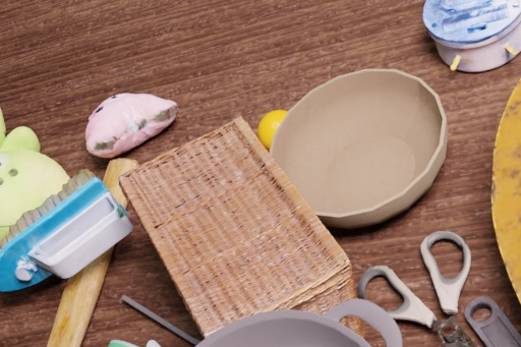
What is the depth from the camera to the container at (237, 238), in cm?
73.0
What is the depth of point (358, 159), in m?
0.762
